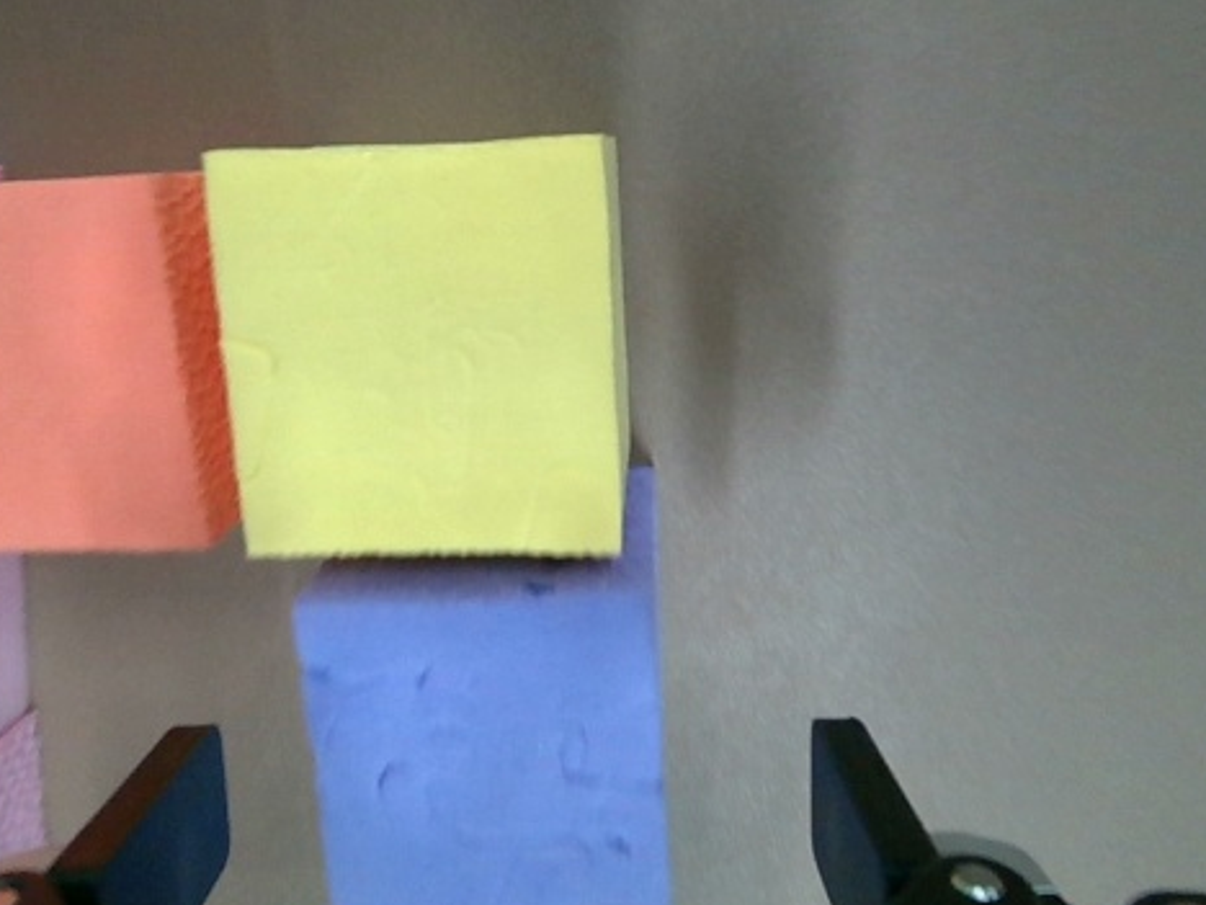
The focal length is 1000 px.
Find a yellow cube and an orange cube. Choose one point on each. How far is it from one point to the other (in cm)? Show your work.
Yellow cube: pixel (423, 346), depth ≈ 15.0 cm
Orange cube: pixel (11, 369), depth ≈ 15.4 cm
Gap in the image plane ≈ 6.5 cm
Depth gap = 15.4 - 15.0 = 0.4 cm
Total distance = sqrt(gap in the image plane^2 + depth gap^2) = sqrt(6.5^2 + 0.4^2) = 6.5 cm
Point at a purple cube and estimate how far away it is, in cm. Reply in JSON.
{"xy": [493, 738], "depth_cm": 15.8}
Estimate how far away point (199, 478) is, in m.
0.156
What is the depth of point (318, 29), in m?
0.200
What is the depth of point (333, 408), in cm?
15.2
